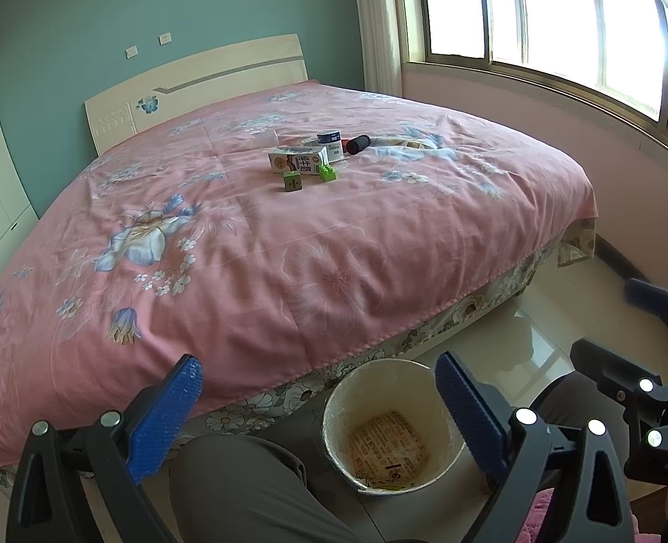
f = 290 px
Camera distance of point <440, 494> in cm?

51.5

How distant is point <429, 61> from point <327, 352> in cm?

233.6

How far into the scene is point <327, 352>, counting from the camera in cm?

39.1

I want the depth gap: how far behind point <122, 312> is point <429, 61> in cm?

144.2

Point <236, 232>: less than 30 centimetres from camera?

no

